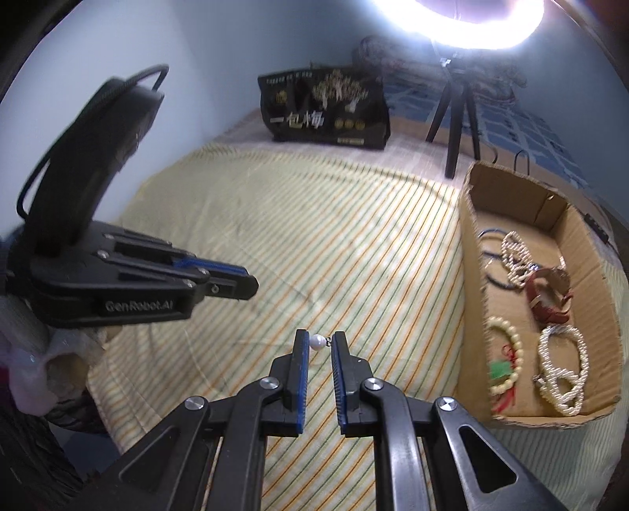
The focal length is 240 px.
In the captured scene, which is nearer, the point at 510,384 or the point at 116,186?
the point at 510,384

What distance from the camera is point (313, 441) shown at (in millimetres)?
145

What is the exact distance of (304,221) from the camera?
0.279 metres

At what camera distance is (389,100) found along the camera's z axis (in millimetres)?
595

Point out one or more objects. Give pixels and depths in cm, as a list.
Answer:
- cardboard box [471, 298]: 16.0 cm

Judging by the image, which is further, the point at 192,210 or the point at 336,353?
the point at 192,210

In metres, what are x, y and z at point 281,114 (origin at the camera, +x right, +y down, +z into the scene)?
(-0.065, -0.300, 0.384)

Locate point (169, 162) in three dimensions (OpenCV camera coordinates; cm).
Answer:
(-34.5, -26.1, 45.1)

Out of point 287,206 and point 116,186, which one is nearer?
point 287,206

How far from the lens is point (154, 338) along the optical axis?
21.3cm

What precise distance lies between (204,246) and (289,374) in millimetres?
244

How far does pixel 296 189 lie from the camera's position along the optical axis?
31.8 cm

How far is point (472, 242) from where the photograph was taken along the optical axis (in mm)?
166

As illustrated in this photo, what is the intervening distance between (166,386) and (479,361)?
0.836ft

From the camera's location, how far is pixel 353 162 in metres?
0.345

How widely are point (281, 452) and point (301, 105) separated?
1.589ft

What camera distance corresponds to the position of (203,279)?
12.5 centimetres

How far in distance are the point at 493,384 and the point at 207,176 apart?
491 millimetres
